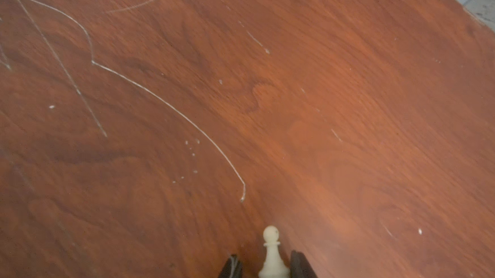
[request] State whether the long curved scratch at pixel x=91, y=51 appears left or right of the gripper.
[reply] left
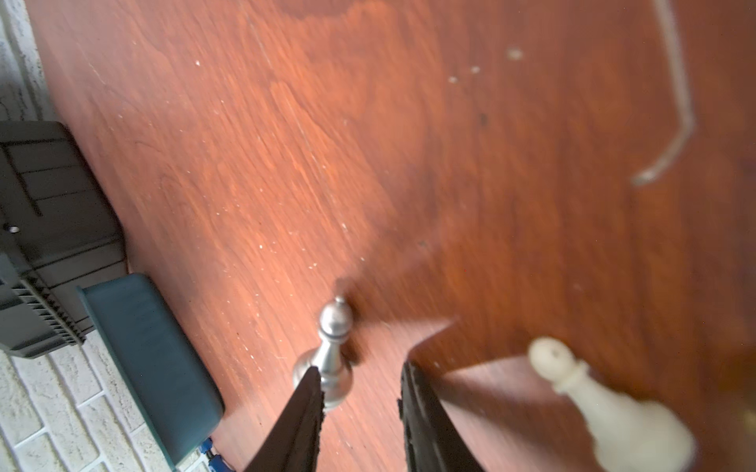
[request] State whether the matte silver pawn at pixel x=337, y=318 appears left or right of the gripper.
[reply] left
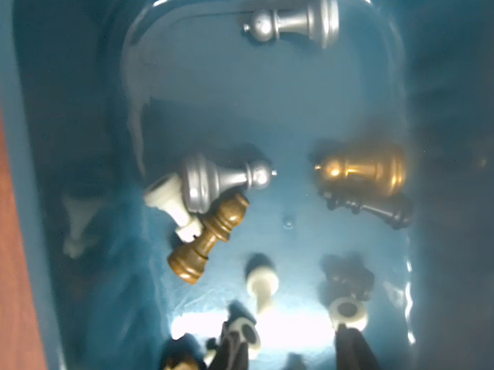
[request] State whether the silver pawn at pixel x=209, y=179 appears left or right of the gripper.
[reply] left
